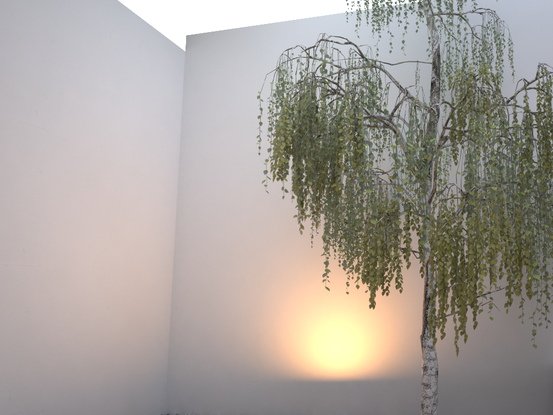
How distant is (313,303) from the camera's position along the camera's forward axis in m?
4.02

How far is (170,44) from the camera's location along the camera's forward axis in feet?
16.1

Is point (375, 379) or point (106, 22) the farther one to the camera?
point (106, 22)

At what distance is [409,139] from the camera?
236 centimetres

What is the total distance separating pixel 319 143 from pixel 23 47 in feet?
6.48

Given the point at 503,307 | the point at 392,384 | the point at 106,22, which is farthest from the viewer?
the point at 106,22

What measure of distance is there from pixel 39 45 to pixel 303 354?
2758 mm

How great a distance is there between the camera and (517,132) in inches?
90.9

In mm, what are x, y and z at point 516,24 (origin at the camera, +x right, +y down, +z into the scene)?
(1829, -1473, 3677)

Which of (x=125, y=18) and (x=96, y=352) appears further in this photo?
(x=125, y=18)

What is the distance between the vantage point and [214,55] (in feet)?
16.1

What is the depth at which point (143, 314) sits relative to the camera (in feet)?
14.2

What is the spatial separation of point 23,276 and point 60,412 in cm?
93

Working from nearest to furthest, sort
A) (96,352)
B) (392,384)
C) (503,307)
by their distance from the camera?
(503,307)
(392,384)
(96,352)

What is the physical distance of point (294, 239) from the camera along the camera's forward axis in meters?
4.21

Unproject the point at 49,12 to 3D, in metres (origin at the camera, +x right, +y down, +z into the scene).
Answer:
(-1.43, -1.25, 3.87)

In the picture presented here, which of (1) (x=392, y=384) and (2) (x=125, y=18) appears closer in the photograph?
(1) (x=392, y=384)

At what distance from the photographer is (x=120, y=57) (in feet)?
14.3

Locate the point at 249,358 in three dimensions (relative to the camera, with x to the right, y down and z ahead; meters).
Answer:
(-0.20, 1.24, 4.18)

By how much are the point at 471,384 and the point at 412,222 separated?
1.70 m

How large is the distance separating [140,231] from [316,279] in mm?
1451

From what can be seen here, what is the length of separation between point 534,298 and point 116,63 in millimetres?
3650

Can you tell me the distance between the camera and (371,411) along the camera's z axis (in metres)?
3.62
